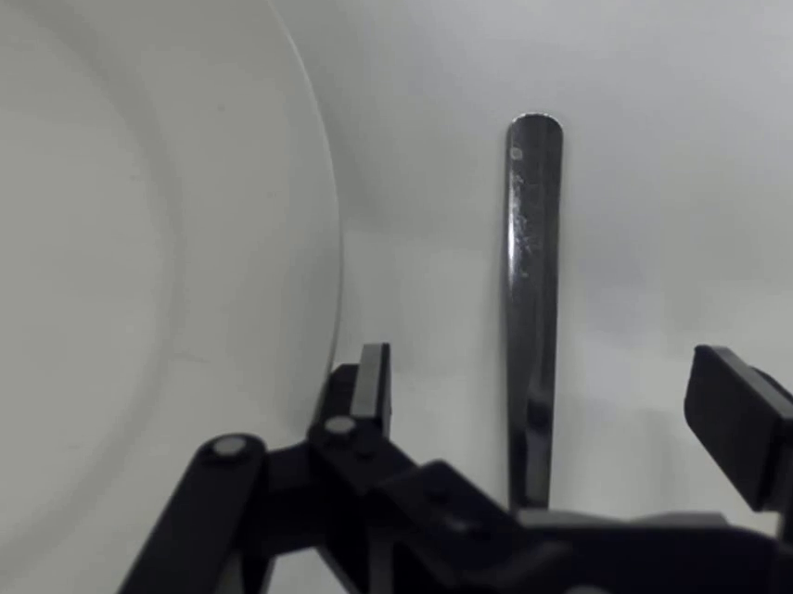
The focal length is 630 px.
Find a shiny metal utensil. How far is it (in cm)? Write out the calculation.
Location: (536, 132)
Edges: (505, 311), (556, 313)
Apparent size = √((556 - 505)² + (313 - 311)²) = 51 px
Physical size ≈ 1.4 cm
Depth = focal length · physical size / apparent size = 630 · 1.4 / 51 = 17.3 cm
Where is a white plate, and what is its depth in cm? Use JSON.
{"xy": [86, 252], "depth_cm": 16.3}
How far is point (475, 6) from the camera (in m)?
0.185
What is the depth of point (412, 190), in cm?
18.0
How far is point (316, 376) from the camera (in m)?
0.170
